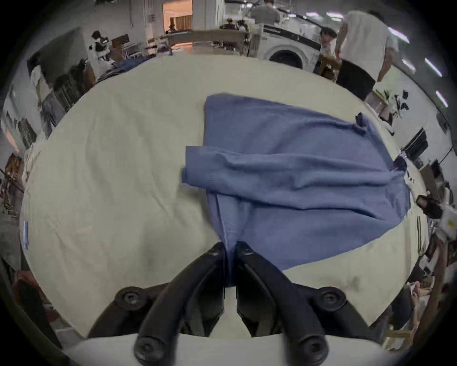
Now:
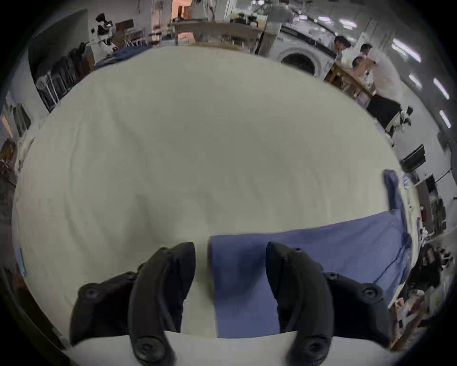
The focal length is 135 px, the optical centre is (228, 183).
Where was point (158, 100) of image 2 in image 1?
[156, 95]
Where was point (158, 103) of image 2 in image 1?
[156, 97]
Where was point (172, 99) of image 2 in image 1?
[166, 94]
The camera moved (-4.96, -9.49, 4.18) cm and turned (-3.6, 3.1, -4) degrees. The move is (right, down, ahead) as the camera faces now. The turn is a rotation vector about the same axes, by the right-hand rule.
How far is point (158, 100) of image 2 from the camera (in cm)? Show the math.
In image 1: (156, 95)
Lens distortion: too large to triangulate
Depth by eye ≈ 19.0 cm
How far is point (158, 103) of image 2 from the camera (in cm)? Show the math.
In image 1: (156, 97)
Lens distortion: too large to triangulate
Depth by eye ≈ 18.7 cm
